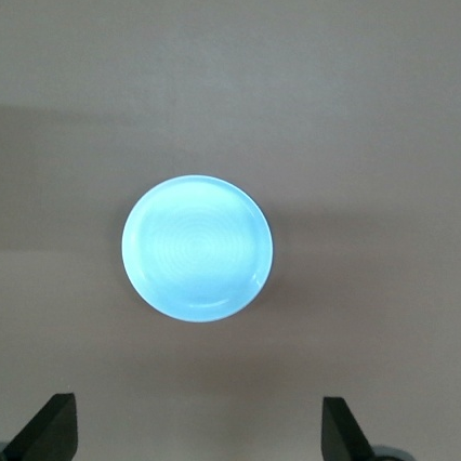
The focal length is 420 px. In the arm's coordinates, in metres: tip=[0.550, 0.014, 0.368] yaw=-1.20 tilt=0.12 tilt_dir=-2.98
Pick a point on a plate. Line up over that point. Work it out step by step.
Plate: pixel (198, 250)
Where the gripper would land: (226, 235)
Offset right in the picture ≈ -0.035 m
Offset up in the picture ≈ -0.019 m
Picture right, in the arm's axes = (cos(yaw), sin(yaw)) = (cos(-1.20), sin(-1.20)) = (0.362, -0.932)
Picture up, in the arm's axes = (-sin(yaw), cos(yaw)) = (0.932, 0.362)
Move = offset right × picture right + offset up × picture up = -0.035 × (0.362, -0.932) + (-0.019) × (0.932, 0.362) = (-0.030, 0.026) m
New position = tip + move = (0.550, 0.014) + (-0.030, 0.026) = (0.520, 0.040) m
Distance to move = √((-0.030)² + 0.026²) = 0.040 m
Lined up before moving (within 0.02 m)? 0.040 ≥ 0.02, so no
